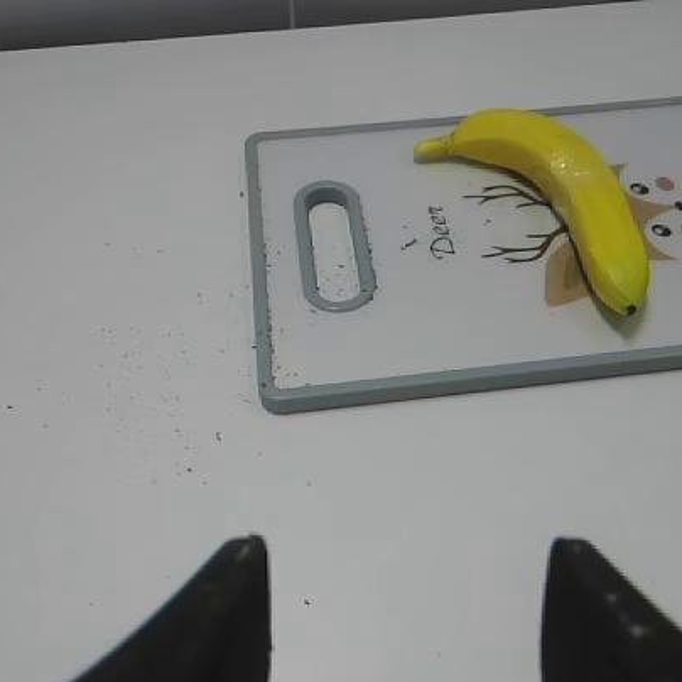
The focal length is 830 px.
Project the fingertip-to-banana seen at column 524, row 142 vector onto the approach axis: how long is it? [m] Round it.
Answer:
0.41
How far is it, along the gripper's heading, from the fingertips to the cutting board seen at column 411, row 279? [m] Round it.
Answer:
0.35
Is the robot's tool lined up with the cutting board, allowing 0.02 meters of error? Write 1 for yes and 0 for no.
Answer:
0
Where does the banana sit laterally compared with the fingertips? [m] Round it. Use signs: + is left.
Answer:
-0.07
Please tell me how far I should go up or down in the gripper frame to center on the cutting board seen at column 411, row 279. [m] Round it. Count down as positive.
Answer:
0.04
